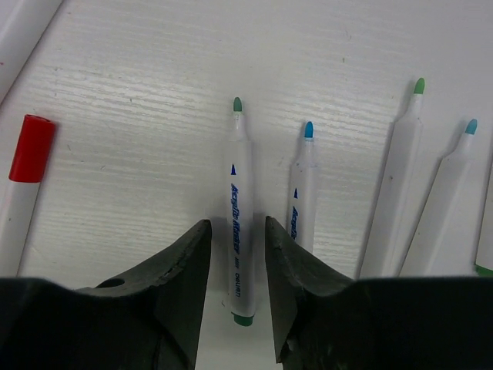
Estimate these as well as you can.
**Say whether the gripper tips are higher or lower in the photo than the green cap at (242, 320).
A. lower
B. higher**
B

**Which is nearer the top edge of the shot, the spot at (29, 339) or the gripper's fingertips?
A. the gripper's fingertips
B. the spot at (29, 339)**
A

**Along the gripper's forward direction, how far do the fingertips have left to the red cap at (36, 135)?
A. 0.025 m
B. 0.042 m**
A

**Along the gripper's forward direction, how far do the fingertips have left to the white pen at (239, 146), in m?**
0.027 m

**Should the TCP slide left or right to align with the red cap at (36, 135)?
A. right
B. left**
B

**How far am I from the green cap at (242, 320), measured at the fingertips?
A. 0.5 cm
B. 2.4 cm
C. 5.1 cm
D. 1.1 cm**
C

